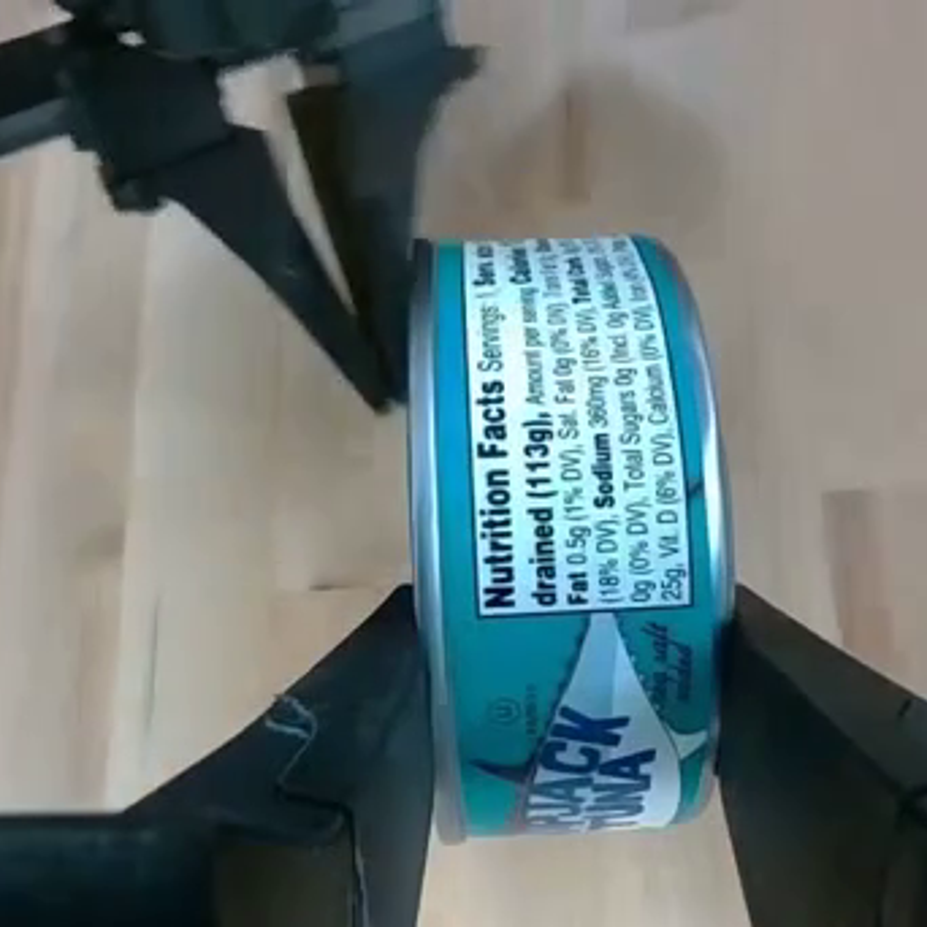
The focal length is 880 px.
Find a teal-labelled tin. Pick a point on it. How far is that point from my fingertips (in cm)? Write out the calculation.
Where the fingertips would meet: pixel (585, 631), depth: about 10.9 cm
Teal-labelled tin: pixel (565, 529), depth: about 9.0 cm
Forward = object depth - fingertip depth = 9.0 - 10.9 = -1.9 cm
Right of the fingertips: about -0.4 cm
Down from the fingertips: about -1.4 cm
Straight-line distance = sqrt(forward^2 + right^2 + down^2) = sqrt((-1.9)^2 + (-0.4)^2 + (-1.4)^2) = 2.4 cm
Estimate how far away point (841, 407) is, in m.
0.19
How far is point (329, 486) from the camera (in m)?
0.23
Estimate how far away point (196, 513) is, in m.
0.23
